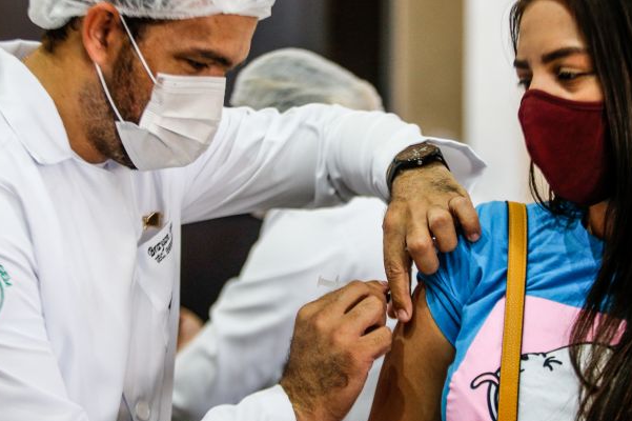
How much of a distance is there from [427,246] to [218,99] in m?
0.41

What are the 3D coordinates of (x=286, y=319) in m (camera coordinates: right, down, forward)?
(-0.06, 0.23, 1.76)

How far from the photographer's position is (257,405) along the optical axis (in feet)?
3.99

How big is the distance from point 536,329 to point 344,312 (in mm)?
286

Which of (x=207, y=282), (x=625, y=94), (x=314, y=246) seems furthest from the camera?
(x=207, y=282)

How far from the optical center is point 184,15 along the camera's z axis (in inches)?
47.5

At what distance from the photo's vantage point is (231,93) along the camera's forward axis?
6.23ft

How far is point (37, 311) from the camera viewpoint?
45.0 inches

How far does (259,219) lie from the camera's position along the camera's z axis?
2.17 meters

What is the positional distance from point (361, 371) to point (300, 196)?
1.58ft

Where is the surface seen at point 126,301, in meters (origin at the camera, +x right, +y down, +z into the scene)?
(-0.30, 0.15, 1.32)

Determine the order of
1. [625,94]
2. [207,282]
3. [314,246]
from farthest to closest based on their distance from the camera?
[207,282] > [314,246] > [625,94]

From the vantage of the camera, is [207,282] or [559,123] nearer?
[559,123]

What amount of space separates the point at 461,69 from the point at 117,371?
144cm

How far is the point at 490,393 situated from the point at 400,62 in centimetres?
132

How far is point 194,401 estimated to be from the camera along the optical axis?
1.87m

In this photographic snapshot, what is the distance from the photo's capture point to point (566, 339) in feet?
3.77

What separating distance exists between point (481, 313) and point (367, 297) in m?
0.18

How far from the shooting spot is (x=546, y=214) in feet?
4.21

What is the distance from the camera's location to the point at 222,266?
2081 millimetres

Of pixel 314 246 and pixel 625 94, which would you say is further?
pixel 314 246

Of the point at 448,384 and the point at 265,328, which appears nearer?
the point at 448,384

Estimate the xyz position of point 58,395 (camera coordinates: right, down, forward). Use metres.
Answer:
(-0.35, 0.25, 1.11)
